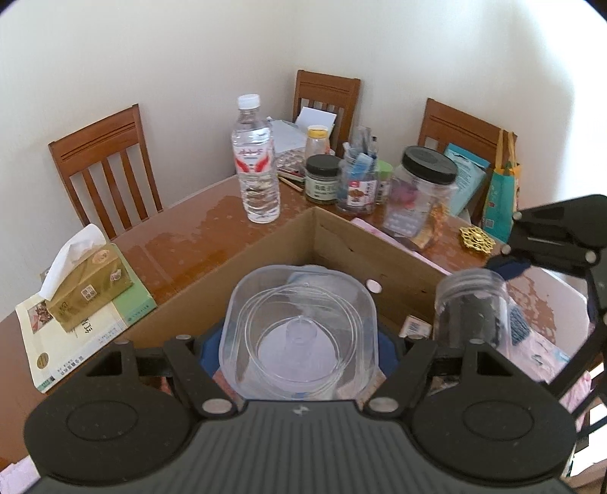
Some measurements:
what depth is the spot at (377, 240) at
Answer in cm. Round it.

around 30cm

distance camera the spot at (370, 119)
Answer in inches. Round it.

around 46in

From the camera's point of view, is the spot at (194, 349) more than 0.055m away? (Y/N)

Y

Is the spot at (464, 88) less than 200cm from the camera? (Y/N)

Y

